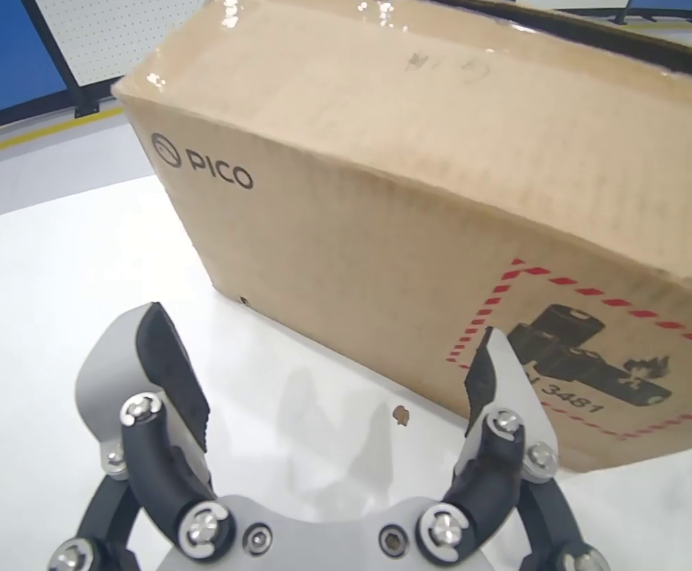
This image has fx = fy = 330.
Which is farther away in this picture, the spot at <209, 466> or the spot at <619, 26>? spot at <619, 26>
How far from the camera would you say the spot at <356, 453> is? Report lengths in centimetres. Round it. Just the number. 21
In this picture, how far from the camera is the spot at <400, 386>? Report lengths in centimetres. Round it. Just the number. 24
